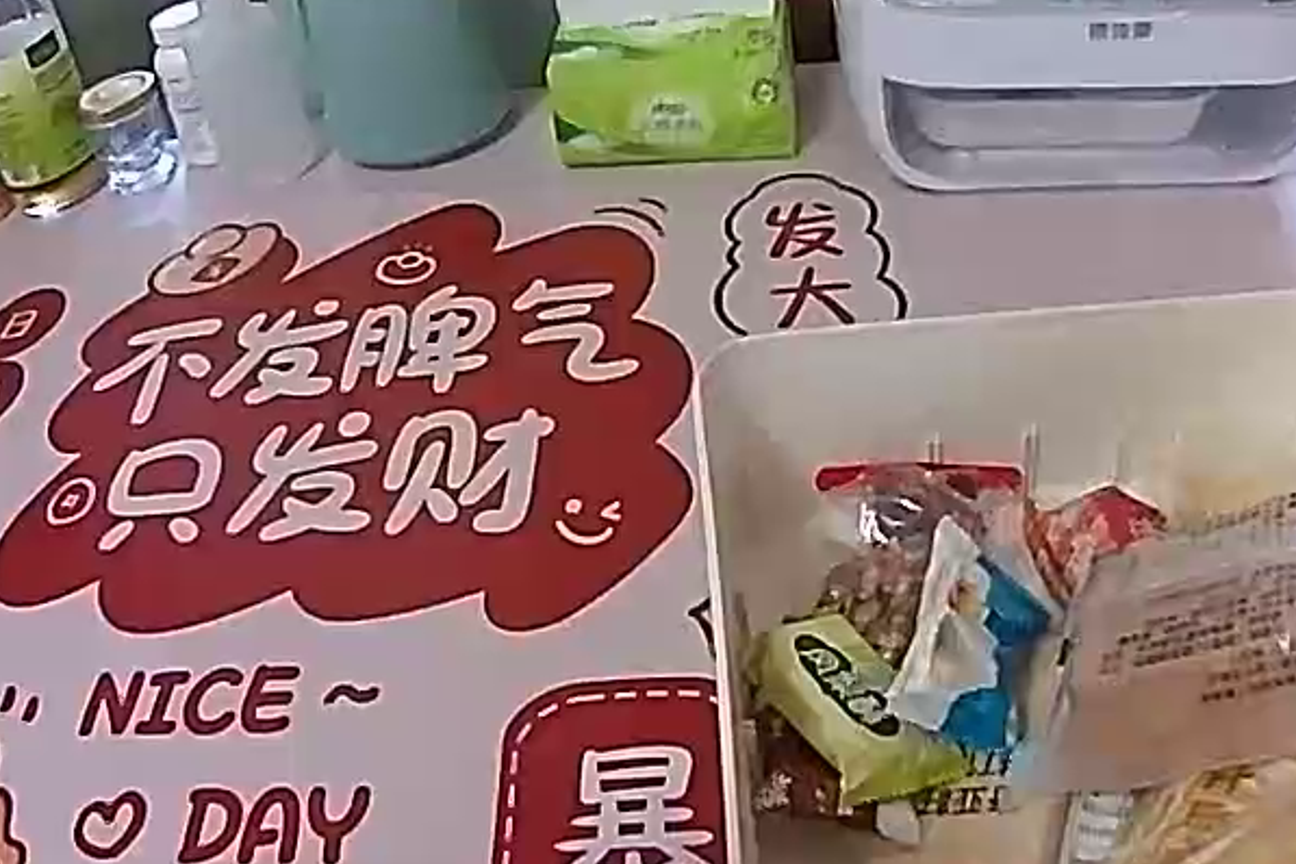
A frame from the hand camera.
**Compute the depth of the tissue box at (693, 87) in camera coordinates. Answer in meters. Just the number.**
0.676

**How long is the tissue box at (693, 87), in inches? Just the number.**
5.1

